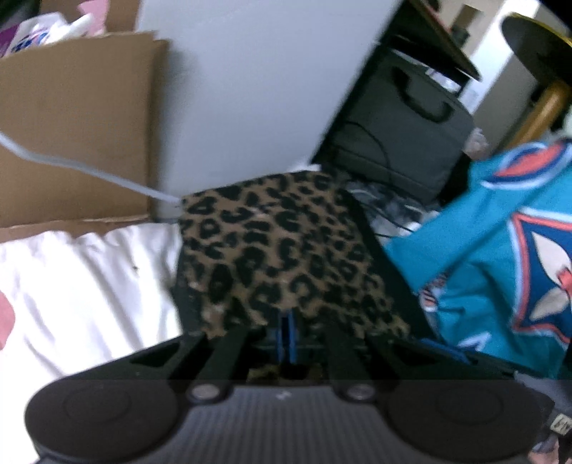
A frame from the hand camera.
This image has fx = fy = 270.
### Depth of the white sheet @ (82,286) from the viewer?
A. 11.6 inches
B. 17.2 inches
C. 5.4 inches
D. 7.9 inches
D. 7.9 inches

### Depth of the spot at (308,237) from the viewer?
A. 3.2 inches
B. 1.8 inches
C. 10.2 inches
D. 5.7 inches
C. 10.2 inches

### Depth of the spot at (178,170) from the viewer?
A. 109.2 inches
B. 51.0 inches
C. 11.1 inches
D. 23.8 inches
C. 11.1 inches

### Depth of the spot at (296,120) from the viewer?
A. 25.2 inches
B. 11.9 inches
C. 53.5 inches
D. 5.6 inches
B. 11.9 inches

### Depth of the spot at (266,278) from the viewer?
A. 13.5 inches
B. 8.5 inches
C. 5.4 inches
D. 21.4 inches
B. 8.5 inches

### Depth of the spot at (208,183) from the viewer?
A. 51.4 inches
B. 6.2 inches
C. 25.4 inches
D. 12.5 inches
D. 12.5 inches

